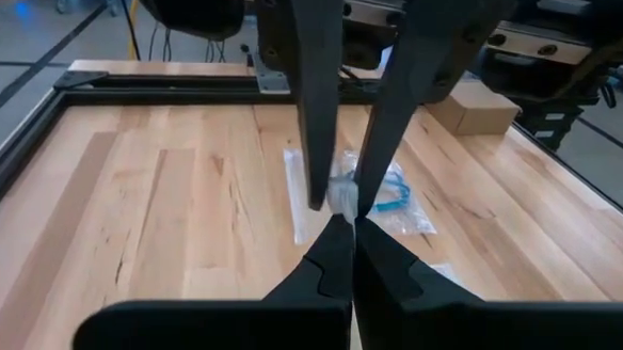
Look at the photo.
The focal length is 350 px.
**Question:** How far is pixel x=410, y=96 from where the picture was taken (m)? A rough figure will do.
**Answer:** Maybe 0.10 m.

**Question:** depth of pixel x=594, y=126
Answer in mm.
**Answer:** The camera is 2357 mm from pixel x=594, y=126.

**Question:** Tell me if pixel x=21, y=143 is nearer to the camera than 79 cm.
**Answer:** yes

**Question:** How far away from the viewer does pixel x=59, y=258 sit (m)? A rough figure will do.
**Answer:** 0.31 m or so.

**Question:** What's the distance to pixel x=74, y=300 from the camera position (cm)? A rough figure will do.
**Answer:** 28 cm from the camera.

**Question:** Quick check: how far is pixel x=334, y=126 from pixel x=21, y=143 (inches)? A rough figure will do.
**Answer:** Approximately 18 in.

